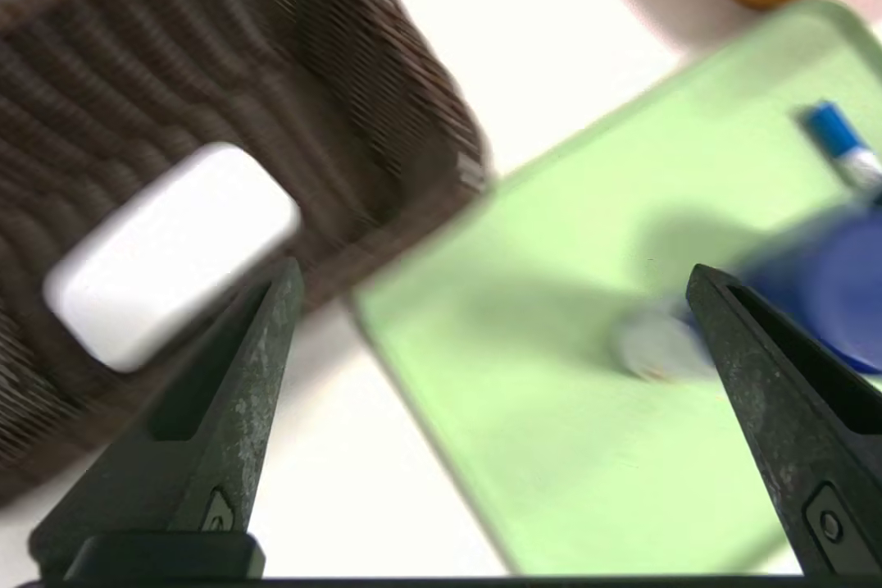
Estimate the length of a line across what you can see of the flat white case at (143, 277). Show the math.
Real size ~ 13.2 cm
Endpoints: (74, 335), (268, 174)
Size in pixels = sqrt((268 - 74)**2 + (335 - 174)**2) = 252 px
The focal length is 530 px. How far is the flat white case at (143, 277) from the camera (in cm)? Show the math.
Depth = focal length * real size / size in pixels = 530 * 13.2 / 252 = 27.8 cm
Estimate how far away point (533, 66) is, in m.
0.356
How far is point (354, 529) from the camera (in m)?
0.302
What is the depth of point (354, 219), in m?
0.316
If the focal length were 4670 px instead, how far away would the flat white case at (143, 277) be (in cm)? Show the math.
Depth = focal length * real size / size in pixels = 4670 * 13.2 / 252 = 244.6 cm
